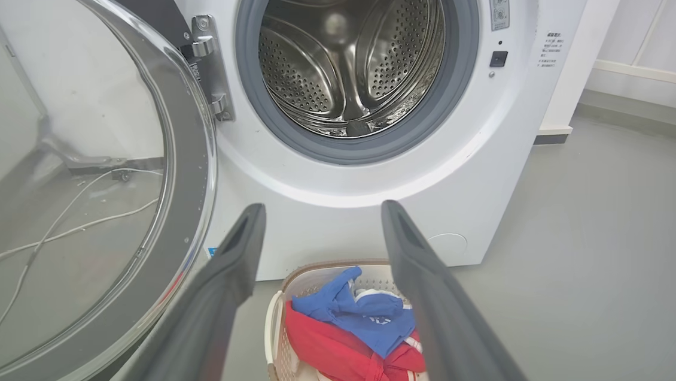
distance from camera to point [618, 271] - 678 millimeters.
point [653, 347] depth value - 531 millimeters.
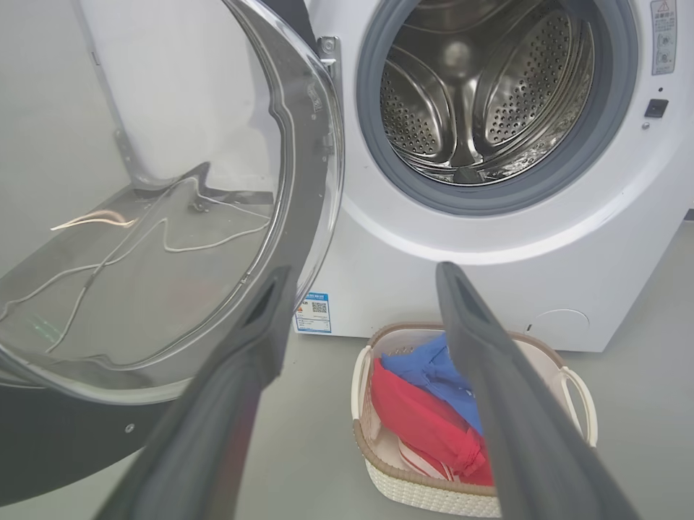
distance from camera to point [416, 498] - 444 millimeters.
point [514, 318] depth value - 611 millimeters.
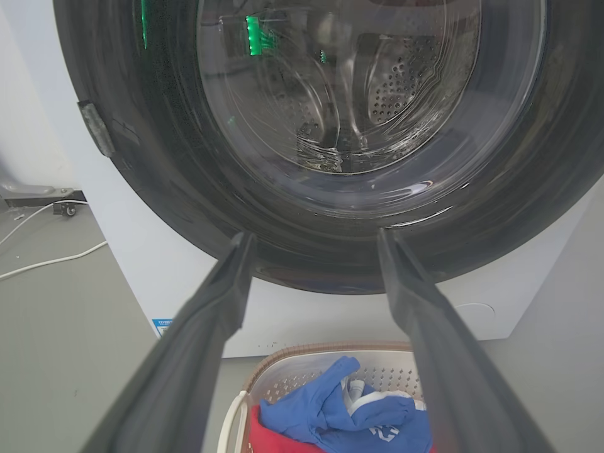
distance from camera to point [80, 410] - 522 millimeters.
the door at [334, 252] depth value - 349 millimeters.
